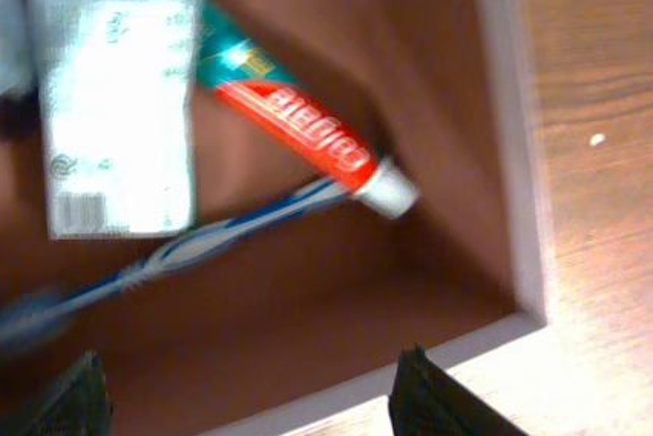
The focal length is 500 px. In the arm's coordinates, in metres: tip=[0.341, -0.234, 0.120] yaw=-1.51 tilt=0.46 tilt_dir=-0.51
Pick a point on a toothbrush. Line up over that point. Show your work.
Toothbrush: at (29, 323)
Where the gripper would land: (176, 257)
Error right in the picture: about -0.060 m
Error up in the picture: about -0.025 m
Picture right, in the arm's axes = (cos(yaw), sin(yaw)) = (cos(-1.51), sin(-1.51)) = (0.061, -0.998)
Picture up, in the arm's axes = (-sin(yaw), cos(yaw)) = (0.998, 0.061)
Move = error right * picture right + error up * picture up = -0.060 * (0.061, -0.998) + (-0.025) * (0.998, 0.061) = (-0.029, 0.058) m
Goal = tip + move = (0.341, -0.234) + (-0.029, 0.058) = (0.312, -0.176) m
Length of the move = sqrt((-0.029)^2 + 0.058^2) = 0.065 m
Lined up before moving (within 0.02 m)? 0.065 >= 0.02, so no
